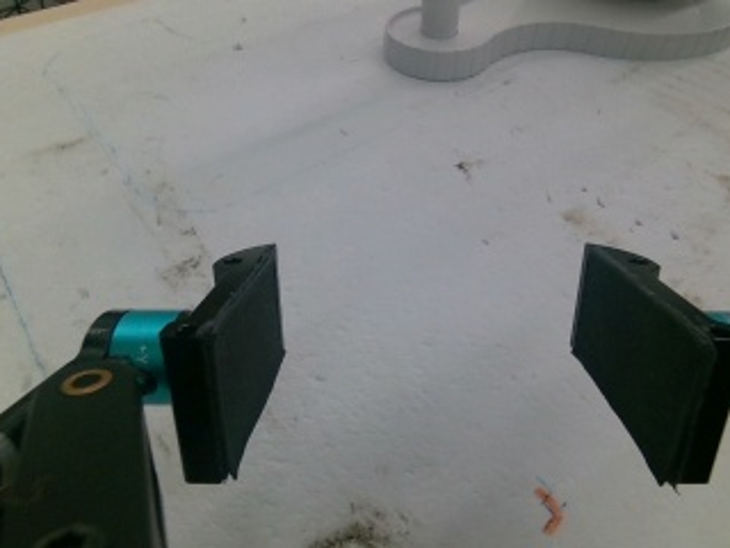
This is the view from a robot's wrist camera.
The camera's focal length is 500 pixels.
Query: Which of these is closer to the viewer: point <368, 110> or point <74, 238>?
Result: point <74, 238>
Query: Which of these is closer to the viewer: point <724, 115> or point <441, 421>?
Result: point <441, 421>
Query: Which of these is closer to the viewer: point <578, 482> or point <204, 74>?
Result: point <578, 482>
